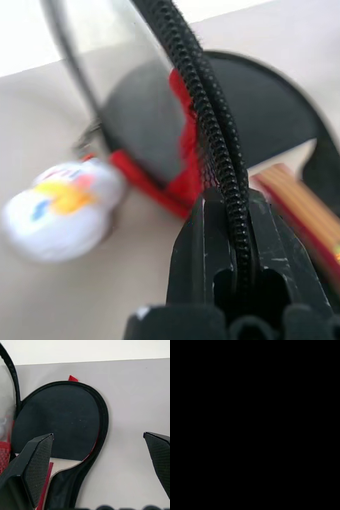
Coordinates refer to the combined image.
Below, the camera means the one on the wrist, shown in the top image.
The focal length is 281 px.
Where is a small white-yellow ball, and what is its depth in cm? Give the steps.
Location: (58, 210)
Edge pixels: (21, 250), (116, 169)
Span in pixels = √((116 − 21)² + (250 − 169)²) = 125 px
Actual span ≈ 7.5 cm
Depth = focal length × actual span / span in pixels = 281 × 7.5 / 125 = 16.9 cm
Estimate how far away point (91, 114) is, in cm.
25.1
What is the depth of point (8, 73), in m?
0.308
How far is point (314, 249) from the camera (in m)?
0.159
